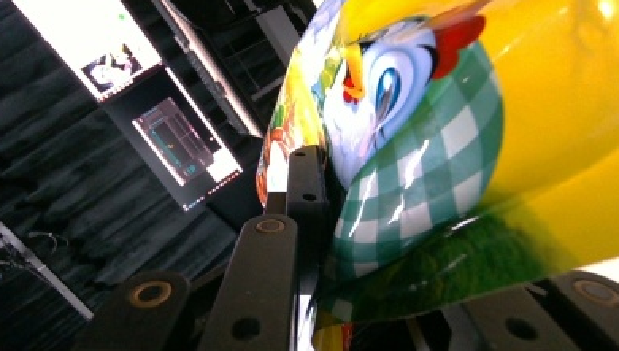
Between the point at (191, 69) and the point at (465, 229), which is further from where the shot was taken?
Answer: The point at (191, 69)
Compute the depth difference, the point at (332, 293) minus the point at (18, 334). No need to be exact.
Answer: -2.05 m
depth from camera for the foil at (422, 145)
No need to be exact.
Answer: 0.06 m
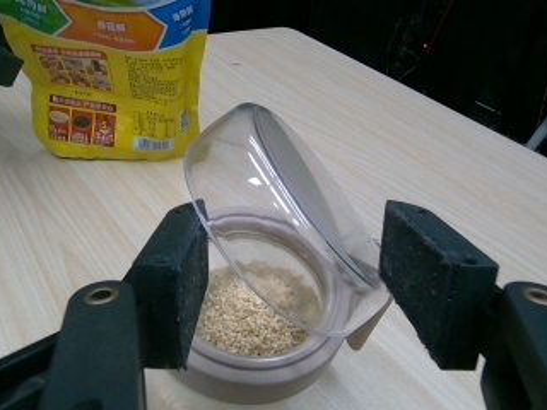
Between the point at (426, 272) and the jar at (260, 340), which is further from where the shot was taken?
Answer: The jar at (260, 340)
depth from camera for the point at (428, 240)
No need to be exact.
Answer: 0.08 m
